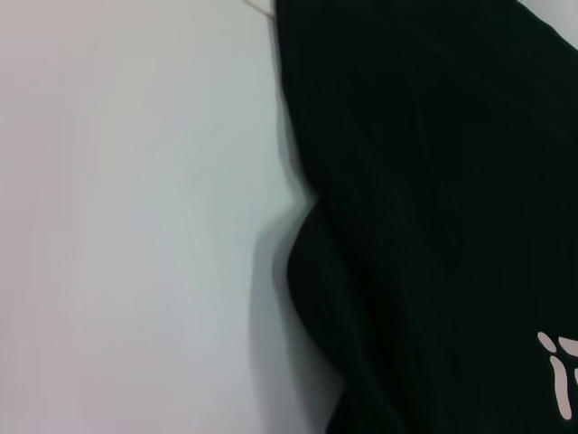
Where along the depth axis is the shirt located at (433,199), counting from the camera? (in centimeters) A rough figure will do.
32 centimeters
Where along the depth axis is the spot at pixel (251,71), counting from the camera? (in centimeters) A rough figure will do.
28 centimeters
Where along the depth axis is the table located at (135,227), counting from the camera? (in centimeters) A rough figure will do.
19 centimeters
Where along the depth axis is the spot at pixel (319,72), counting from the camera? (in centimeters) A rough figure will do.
31 centimeters
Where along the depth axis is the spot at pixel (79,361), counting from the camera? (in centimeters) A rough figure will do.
16 centimeters
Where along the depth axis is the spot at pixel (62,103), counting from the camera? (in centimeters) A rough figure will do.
20 centimeters
